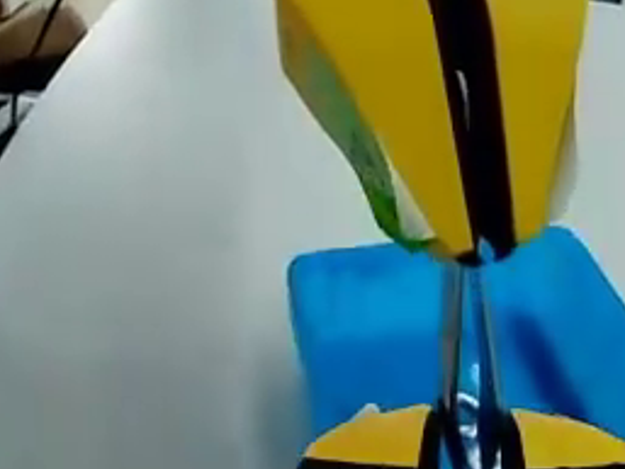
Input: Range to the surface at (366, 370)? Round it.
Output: 21 centimetres
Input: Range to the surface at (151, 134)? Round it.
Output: 35 centimetres
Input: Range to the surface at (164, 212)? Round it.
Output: 29 centimetres
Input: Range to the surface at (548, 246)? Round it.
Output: 20 centimetres
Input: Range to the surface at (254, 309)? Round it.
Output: 24 centimetres
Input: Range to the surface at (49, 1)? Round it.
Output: 280 centimetres
